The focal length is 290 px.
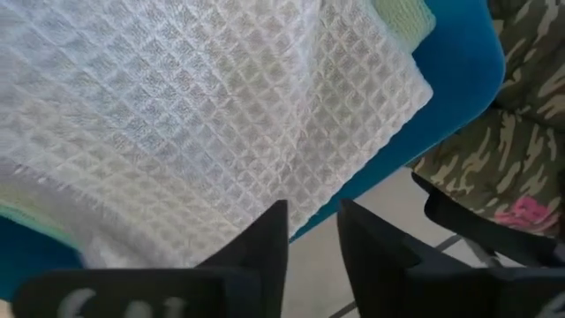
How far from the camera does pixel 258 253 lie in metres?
0.065

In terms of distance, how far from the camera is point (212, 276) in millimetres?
35

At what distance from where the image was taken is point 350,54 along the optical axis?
0.123 m

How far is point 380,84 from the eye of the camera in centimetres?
12.7

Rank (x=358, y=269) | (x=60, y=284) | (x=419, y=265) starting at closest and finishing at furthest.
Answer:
(x=60, y=284) < (x=419, y=265) < (x=358, y=269)

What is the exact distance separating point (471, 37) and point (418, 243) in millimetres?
96

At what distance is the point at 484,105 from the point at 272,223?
4.33 inches

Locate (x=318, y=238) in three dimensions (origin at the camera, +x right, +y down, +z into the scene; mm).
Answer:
(130, 304, 1129)

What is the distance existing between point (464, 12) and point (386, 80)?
38mm

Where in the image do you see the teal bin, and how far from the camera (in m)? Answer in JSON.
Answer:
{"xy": [450, 71], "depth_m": 0.132}

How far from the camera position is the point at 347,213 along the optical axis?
92mm

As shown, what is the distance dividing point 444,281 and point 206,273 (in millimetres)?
37

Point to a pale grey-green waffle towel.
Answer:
(195, 115)

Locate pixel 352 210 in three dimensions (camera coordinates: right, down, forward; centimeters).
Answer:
(2.2, 1.6, 9.3)

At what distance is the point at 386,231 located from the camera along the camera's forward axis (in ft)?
0.248

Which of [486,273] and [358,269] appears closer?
[486,273]

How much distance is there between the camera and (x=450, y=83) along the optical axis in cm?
13.4

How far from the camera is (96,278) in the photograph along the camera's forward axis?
0.115 feet
